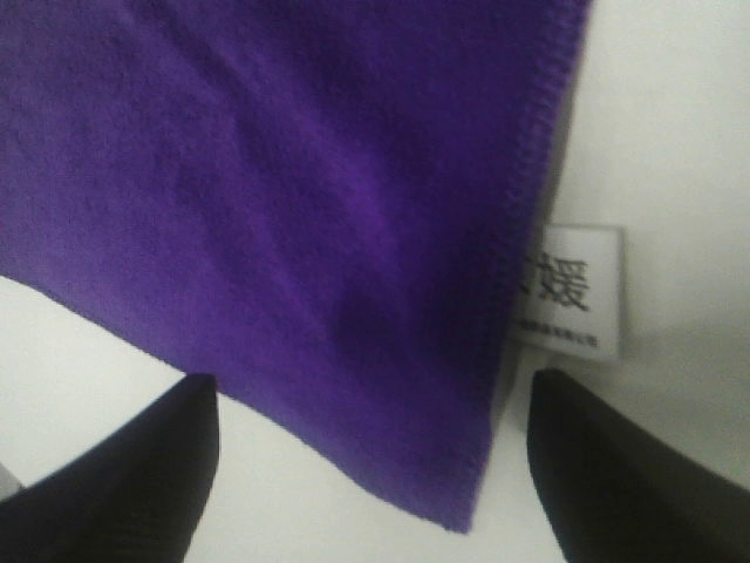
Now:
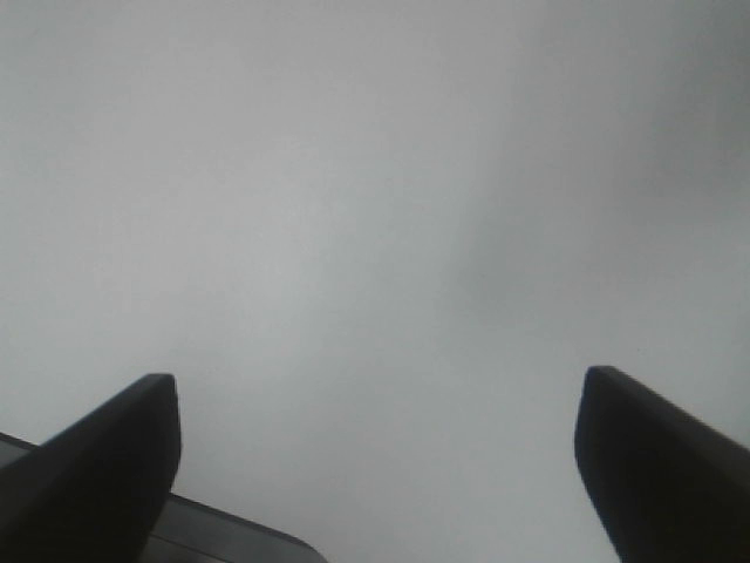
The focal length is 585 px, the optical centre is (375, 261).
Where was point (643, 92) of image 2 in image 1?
out of view
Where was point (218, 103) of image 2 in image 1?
out of view
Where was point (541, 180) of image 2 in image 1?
out of view
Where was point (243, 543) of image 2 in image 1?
out of view
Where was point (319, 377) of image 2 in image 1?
out of view
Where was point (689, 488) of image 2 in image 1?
on the gripper
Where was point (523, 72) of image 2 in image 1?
out of view
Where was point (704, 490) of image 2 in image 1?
on the gripper
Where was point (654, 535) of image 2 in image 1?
on the gripper
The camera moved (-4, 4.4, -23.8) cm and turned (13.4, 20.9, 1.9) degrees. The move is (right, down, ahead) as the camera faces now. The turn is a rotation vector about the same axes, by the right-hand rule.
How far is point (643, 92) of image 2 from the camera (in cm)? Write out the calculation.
In image 1: out of view, so can't triangulate
Depth by eye ~ 30.1 cm
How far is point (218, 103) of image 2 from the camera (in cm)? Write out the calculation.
In image 1: out of view, so can't triangulate
Depth by eye ~ 33.1 cm
